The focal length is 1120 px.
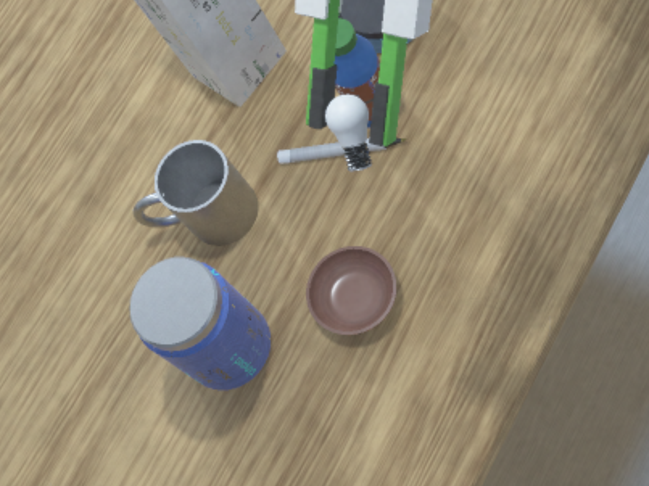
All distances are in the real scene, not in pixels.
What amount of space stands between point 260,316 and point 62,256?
24.0 centimetres

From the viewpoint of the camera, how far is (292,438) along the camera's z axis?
3.231 ft

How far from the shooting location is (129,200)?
112.1 cm

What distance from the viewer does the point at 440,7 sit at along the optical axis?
110.3 cm

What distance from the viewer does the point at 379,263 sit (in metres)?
1.007

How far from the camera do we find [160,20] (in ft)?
3.349

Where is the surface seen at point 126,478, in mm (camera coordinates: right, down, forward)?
(-178, 212, 1014)

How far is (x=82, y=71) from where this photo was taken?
1198mm

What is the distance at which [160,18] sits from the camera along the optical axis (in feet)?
3.329

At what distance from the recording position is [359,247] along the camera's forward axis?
1.009 metres

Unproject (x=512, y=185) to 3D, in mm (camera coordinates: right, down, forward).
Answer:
(170, -52, 1013)

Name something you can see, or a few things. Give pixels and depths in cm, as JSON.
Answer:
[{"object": "bulb", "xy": [350, 129], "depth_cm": 70.4}, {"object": "jar", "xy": [200, 324], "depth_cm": 89.7}, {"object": "box", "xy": [198, 4], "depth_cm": 98.7}, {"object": "bowl", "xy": [351, 290], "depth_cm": 101.5}]
